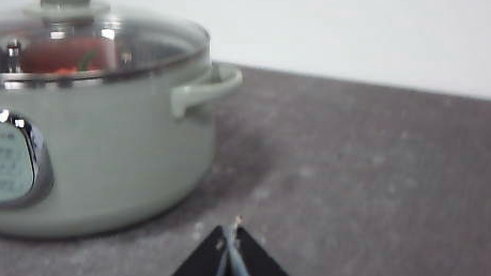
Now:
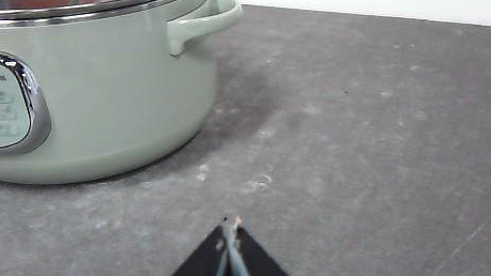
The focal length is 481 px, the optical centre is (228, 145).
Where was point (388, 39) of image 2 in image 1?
[380, 105]
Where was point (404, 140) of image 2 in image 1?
[395, 207]
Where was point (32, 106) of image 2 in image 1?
[37, 163]
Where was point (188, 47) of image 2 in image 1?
[190, 112]
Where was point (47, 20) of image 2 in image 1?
[57, 84]
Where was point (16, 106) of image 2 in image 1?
[22, 163]
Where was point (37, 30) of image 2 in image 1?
[47, 92]
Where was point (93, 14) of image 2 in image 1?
[102, 79]
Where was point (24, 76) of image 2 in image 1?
[31, 135]
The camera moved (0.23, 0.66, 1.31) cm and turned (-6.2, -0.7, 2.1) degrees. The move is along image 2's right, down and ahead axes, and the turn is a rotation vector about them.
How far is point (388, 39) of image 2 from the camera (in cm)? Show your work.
Match in image 1: (380, 105)
Lens distortion: small
With the camera's turn undone = (380, 105) rotated by (6.2, 0.7, -2.1) degrees = (386, 46)
Parallax in y = 46 − 39 = 7 px, too small to triangulate
Depth ≈ 64.7 cm
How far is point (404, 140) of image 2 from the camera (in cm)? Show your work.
Match in image 1: (395, 207)
Lens distortion: small
With the camera's turn undone = (395, 207) rotated by (6.2, 0.7, -2.1) degrees = (402, 149)
Parallax in y = 149 − 140 = 9 px, too small to triangulate
Depth ≈ 42.3 cm
